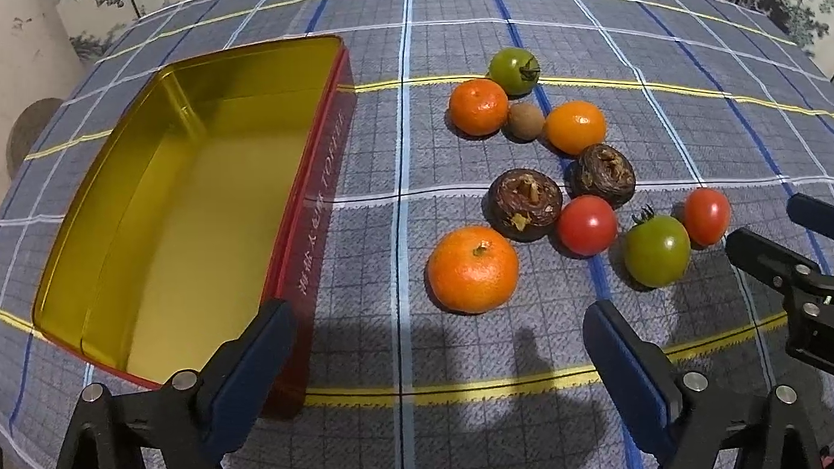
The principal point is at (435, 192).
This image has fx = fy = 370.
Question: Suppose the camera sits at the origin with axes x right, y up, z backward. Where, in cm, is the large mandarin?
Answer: (1.4, -3.1, -15.2)

